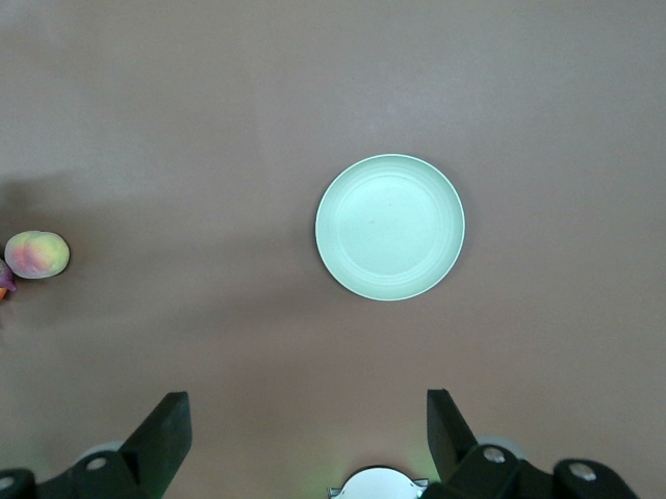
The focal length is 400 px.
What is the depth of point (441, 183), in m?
0.60
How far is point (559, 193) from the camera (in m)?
0.61
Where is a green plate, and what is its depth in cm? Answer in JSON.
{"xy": [390, 228], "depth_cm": 62.9}
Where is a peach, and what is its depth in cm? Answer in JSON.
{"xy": [36, 254], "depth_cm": 60.0}
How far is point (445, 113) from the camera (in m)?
0.59
